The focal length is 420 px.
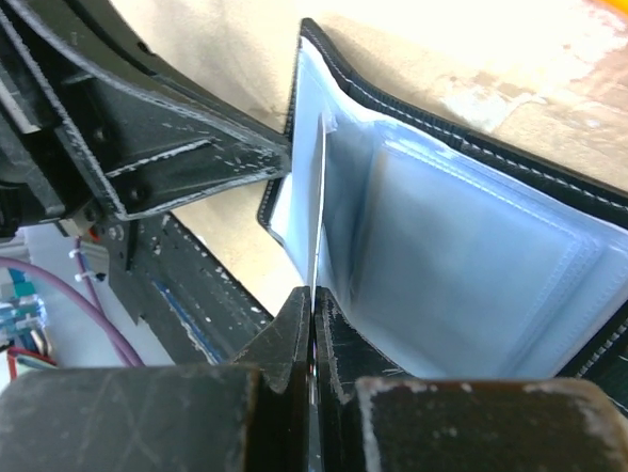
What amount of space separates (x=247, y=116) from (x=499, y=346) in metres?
0.137

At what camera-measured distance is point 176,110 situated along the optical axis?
0.171 metres

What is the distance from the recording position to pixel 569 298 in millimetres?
122

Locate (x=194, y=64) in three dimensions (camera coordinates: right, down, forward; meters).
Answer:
(-0.070, -0.101, 0.249)

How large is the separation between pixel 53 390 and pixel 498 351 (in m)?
0.141

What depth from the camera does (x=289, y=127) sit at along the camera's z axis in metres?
0.198

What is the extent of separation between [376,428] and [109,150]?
0.186 m

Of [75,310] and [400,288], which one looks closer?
[400,288]

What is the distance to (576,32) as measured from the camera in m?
0.114

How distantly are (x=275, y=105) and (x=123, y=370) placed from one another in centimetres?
18.6

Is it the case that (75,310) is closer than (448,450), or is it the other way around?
(448,450)

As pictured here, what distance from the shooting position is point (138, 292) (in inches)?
14.04

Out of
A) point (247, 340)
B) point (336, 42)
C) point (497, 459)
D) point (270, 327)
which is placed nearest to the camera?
point (497, 459)

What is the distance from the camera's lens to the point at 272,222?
21.9cm

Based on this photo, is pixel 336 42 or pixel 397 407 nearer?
pixel 397 407

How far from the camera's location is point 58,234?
1.684 feet

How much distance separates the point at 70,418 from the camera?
0.031m

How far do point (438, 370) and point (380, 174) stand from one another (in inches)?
3.13

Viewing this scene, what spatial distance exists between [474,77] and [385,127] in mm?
34

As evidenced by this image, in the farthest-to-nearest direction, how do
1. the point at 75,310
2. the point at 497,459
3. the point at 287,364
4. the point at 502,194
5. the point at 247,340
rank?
the point at 75,310 → the point at 247,340 → the point at 502,194 → the point at 287,364 → the point at 497,459

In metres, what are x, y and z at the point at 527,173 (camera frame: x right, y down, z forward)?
(0.064, -0.019, 0.125)

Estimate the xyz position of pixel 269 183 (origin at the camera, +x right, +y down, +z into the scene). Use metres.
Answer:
(-0.023, -0.027, 0.214)

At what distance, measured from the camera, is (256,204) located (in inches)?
9.00
